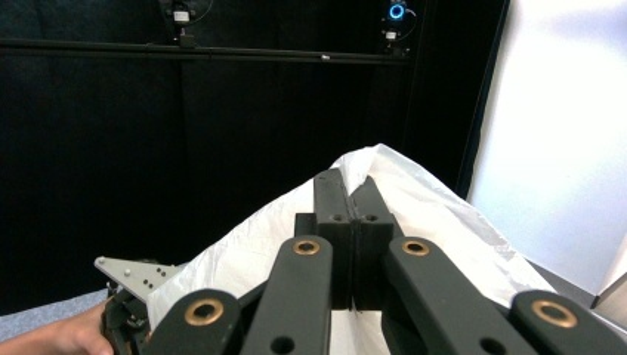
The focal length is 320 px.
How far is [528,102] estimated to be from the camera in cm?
158.9

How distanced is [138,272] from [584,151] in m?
1.80

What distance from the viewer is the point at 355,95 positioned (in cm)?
145.1

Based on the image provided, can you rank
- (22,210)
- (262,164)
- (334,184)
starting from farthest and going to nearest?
(262,164) > (22,210) > (334,184)

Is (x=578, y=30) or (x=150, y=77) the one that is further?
(x=578, y=30)

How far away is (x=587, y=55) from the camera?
4.489 feet

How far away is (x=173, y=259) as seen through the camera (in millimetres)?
1307

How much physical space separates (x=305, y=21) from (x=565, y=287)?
5.765 ft

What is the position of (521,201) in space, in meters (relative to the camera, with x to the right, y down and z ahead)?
(1.108, 0.132, 1.697)

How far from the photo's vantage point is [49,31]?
0.86 m

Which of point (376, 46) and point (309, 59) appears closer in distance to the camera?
point (309, 59)

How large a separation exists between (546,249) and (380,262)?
1.99 m

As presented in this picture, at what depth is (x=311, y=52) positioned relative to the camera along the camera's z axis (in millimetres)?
1194

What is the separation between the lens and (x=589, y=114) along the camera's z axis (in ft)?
4.60

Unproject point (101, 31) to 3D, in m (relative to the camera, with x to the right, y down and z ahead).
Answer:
(-0.609, -0.418, 0.918)

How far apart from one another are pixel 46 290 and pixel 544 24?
2329 mm

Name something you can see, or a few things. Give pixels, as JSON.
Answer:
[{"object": "bag", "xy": [414, 200]}]

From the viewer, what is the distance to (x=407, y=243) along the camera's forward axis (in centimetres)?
7.2
